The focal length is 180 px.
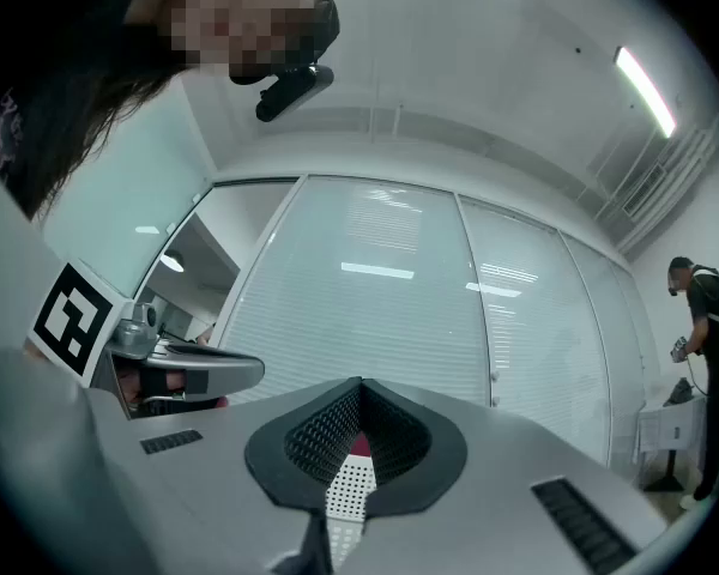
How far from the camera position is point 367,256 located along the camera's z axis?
82.2 centimetres

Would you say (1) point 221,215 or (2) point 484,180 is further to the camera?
(1) point 221,215

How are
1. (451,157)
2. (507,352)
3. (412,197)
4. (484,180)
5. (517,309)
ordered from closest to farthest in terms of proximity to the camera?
(507,352) < (517,309) < (412,197) < (484,180) < (451,157)

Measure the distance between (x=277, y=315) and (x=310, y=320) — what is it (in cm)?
13.6

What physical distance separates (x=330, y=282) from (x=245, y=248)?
1897mm

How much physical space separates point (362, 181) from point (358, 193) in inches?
6.25

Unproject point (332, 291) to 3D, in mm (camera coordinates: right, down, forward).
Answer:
(-109, 17, 727)

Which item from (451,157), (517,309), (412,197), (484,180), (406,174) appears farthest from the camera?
(451,157)

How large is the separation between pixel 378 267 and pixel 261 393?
66.7cm

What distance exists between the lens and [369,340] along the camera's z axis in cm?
63.8

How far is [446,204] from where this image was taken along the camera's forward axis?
1080 millimetres

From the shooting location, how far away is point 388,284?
75.5 cm

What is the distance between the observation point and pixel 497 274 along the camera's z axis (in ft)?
2.696

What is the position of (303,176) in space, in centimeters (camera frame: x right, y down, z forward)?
(-39.9, -79.0, 114.3)

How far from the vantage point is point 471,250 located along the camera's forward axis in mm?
874

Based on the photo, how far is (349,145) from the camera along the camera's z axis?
58.22 inches

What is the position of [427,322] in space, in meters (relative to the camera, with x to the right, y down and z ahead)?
(0.266, 0.140, 0.680)

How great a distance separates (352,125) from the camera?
151.9cm

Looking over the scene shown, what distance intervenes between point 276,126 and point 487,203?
2.297 metres

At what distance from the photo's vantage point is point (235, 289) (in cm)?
68.4

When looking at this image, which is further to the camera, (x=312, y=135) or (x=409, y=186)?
(x=312, y=135)

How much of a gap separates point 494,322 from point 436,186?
100.9cm

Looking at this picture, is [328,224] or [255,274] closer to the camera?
[255,274]
